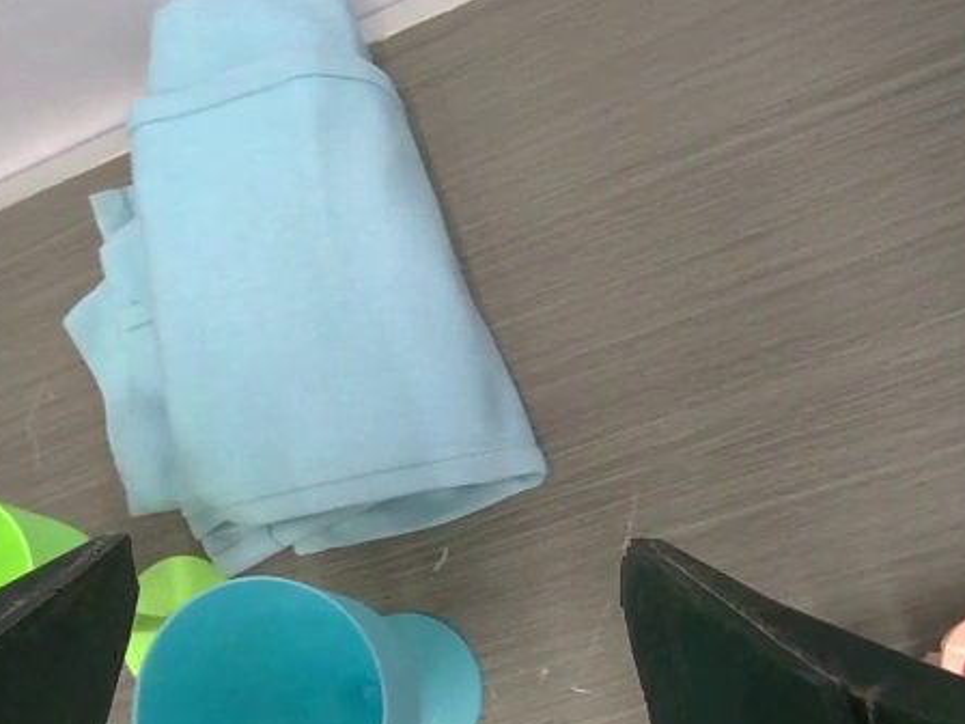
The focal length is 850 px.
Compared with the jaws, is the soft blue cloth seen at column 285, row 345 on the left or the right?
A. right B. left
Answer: B
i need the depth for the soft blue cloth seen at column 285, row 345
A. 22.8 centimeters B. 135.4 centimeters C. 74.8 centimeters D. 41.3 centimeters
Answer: D
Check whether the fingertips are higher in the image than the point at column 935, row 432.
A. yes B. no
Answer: B
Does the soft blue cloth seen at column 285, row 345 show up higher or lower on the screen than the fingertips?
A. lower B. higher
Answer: B
